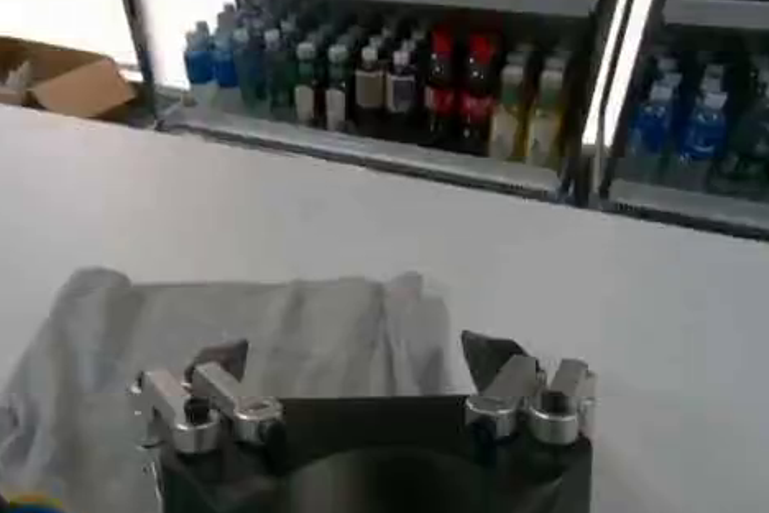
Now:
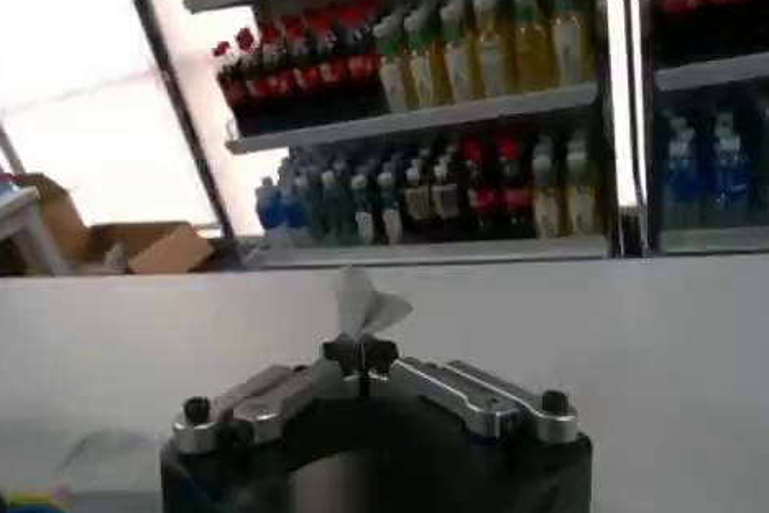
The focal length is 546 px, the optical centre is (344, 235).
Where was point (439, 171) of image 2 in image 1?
[399, 58]
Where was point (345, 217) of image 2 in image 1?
[284, 88]
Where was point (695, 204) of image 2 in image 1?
[658, 157]
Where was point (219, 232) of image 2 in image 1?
[140, 76]
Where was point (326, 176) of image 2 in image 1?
[270, 35]
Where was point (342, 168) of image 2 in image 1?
[291, 30]
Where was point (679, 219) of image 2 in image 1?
[636, 169]
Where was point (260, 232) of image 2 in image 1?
[186, 85]
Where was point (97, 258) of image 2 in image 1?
out of view
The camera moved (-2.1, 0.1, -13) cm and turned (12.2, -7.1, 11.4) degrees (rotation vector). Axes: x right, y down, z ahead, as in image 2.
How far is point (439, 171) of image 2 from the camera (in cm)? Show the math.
Match in image 1: (399, 58)
Lens distortion: small
Without the rotation = (399, 58) rotated by (-12.2, 7.1, -11.4) degrees = (440, 164)
Disparity in y = 164 - 171 = -7 px, too small to triangulate
Estimated depth ~ 124.5 cm
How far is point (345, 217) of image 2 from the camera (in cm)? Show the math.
Match in image 1: (284, 88)
Lens distortion: small
Without the rotation = (284, 88) rotated by (-12.2, 7.1, -11.4) degrees = (337, 215)
Disparity in x = 337 - 345 = -8 px, too small to triangulate
Estimated depth ~ 139.7 cm
